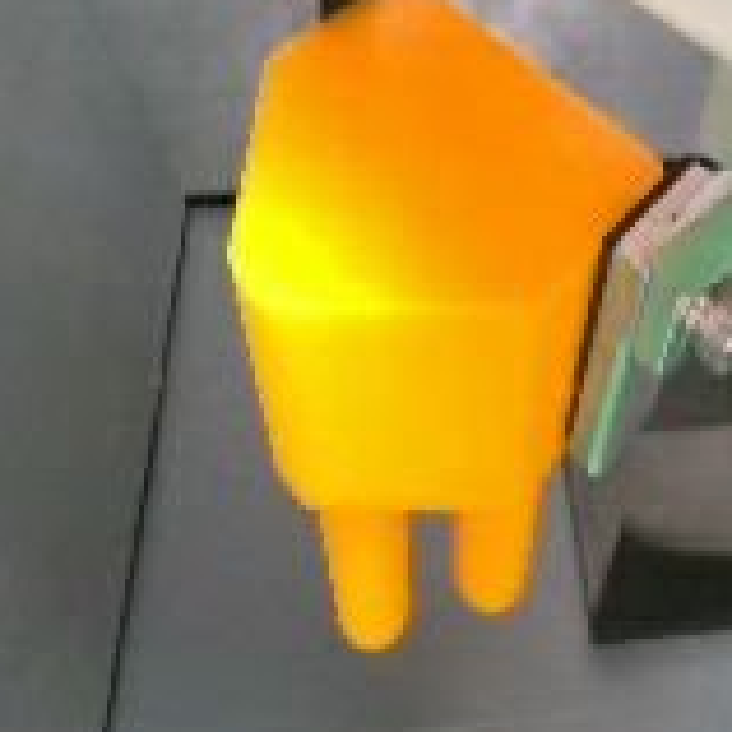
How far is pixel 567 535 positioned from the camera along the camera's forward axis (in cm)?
33.2

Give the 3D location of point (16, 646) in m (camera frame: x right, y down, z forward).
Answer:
(-0.137, 0.083, 0.290)

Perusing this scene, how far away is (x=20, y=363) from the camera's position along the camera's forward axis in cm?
33.4

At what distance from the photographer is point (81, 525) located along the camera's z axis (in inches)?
12.90

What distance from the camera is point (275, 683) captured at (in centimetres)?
31.2

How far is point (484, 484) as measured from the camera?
13.6 cm

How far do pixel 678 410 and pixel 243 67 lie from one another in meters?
0.29

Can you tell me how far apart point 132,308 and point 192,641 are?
14.0 centimetres

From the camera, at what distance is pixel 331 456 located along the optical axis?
0.13 meters

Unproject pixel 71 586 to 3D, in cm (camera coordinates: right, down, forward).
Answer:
(-12.5, 7.1, 31.5)

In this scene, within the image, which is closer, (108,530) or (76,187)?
(108,530)

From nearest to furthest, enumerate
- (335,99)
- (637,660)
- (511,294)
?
(511,294)
(335,99)
(637,660)

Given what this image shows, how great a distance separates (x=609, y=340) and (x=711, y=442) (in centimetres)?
25.9

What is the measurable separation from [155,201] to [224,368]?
0.300 feet

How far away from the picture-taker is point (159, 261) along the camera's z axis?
1.375ft

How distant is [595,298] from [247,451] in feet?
0.90

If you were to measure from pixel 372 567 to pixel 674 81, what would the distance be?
0.36 m

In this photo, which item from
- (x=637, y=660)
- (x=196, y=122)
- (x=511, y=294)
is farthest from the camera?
(x=196, y=122)

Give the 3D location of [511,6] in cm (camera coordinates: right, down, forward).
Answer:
(8.6, -15.7, 43.0)

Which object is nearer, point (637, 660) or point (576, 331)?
point (576, 331)

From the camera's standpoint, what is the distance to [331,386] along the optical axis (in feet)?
0.40

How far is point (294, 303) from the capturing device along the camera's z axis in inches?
4.40

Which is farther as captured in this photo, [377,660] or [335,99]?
[377,660]
